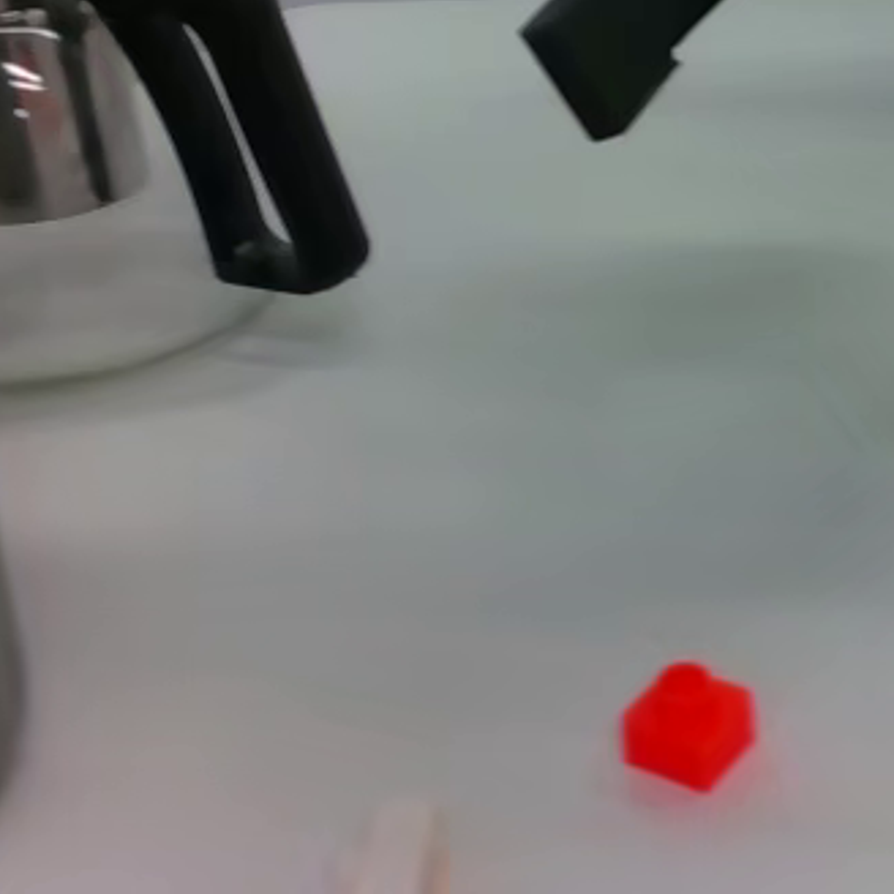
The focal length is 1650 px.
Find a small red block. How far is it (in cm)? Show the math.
Pixel: (688, 726)
Edges: (634, 701), (746, 757)
Size in the image = sqrt((746 - 634)**2 + (757 - 701)**2) = 125 px
True size ~ 2.0 cm
Distance = focal length * true size / size in the image = 1650 * 2.0 / 125 = 26.4 cm
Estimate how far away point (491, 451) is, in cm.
37.4
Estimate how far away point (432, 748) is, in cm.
27.7
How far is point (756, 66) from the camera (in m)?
0.653
